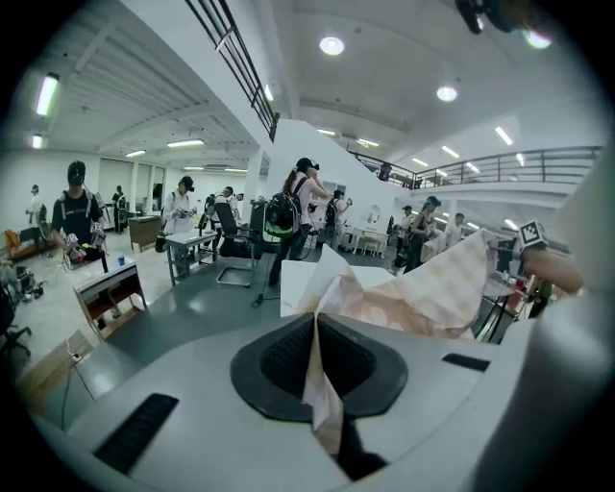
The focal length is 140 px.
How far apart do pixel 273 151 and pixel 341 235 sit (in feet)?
10.17

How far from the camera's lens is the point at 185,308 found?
3.591 feet

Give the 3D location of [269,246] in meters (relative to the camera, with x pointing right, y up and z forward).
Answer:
(-0.889, -0.062, 3.020)

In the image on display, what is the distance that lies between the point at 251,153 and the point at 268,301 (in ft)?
10.79

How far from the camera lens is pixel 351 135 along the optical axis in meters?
6.92

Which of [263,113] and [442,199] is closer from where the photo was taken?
[263,113]

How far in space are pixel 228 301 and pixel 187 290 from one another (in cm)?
53.7

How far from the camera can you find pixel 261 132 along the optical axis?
8.827 feet

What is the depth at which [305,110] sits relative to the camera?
17.911 ft

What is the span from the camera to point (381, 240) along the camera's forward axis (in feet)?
13.60

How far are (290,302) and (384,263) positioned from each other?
379.6 centimetres

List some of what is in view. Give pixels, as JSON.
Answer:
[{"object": "tablecloth", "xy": [424, 288]}]

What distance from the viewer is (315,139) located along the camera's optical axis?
11.903 feet

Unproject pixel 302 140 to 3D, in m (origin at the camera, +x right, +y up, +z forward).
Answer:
(-0.260, 2.936, 3.627)

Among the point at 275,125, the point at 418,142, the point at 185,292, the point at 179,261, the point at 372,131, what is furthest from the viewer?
the point at 372,131

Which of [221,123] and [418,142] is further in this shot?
[418,142]

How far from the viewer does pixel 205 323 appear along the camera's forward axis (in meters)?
1.03

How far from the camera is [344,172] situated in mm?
3876
